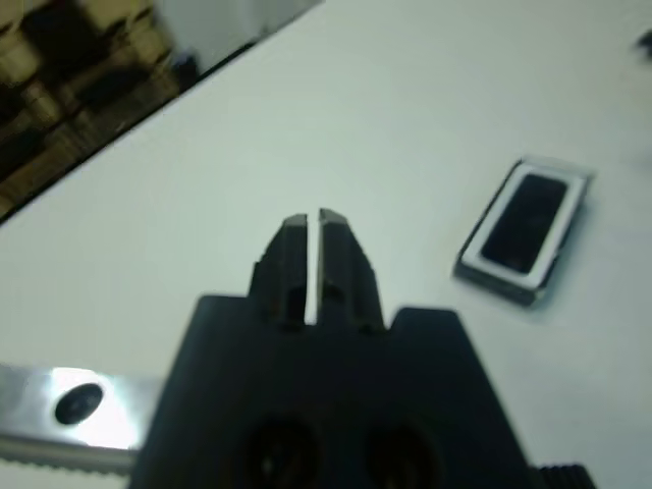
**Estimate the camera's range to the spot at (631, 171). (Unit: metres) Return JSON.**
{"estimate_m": 0.216}

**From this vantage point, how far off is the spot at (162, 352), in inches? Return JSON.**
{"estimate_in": 9.0}

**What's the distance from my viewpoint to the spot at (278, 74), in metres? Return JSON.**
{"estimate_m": 0.491}

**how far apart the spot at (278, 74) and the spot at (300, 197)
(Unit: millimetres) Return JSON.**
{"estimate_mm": 307}

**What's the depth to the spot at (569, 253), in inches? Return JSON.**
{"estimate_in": 7.6}

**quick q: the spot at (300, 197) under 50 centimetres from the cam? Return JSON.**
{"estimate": true}

